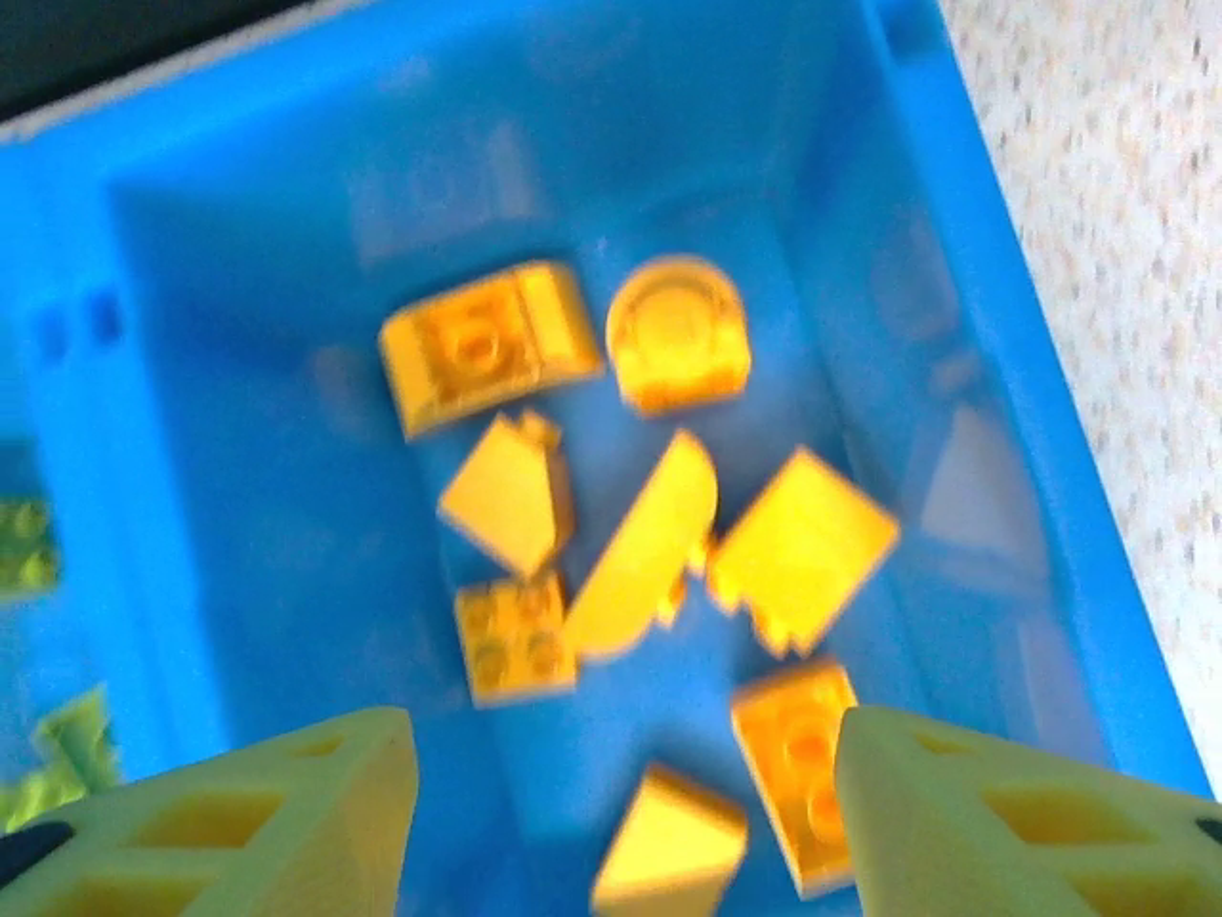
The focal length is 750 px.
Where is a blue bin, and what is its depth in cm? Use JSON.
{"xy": [218, 234], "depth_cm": 15.0}
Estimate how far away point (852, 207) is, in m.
0.151
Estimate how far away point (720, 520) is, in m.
0.218
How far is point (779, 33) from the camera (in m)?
0.141
